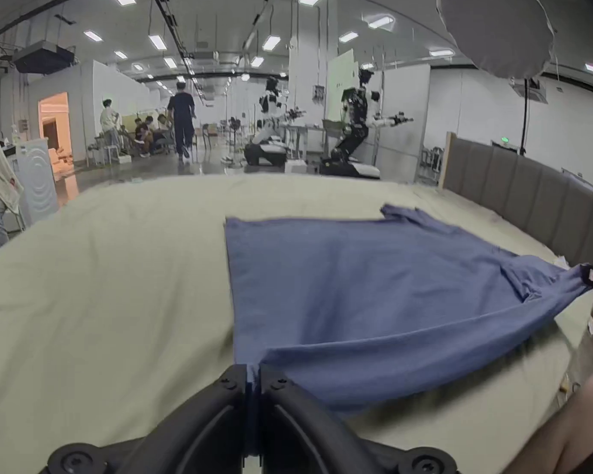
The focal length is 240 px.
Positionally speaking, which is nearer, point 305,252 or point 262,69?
point 305,252

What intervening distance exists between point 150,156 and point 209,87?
3053 mm

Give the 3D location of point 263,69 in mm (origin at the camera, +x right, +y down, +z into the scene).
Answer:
(-832, -5529, 6830)

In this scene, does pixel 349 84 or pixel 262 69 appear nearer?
pixel 349 84

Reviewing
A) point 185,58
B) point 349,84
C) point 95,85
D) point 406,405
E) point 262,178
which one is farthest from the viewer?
point 185,58

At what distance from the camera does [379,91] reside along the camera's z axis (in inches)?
130.39

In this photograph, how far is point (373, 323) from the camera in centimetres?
26.4

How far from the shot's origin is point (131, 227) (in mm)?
452

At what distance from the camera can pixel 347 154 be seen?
9.237ft

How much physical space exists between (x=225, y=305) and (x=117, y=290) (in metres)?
0.156

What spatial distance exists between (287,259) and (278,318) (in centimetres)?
12.7

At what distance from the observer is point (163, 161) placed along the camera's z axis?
15.048 ft

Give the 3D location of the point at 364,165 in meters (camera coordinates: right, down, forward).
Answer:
(0.832, -0.855, 2.823)

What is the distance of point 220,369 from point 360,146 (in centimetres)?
442.3

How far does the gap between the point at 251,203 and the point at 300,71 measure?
635.2 cm

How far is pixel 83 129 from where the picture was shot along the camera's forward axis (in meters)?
4.501

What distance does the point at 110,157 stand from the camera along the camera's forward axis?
4546mm

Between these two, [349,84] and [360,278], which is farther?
[349,84]

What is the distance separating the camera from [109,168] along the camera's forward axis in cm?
412.5

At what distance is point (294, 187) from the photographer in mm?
875

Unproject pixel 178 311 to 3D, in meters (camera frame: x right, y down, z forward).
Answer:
(-0.134, 0.085, 0.248)

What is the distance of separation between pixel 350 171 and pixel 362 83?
44.41 inches

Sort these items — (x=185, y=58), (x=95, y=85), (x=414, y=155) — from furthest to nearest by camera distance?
(x=185, y=58), (x=95, y=85), (x=414, y=155)
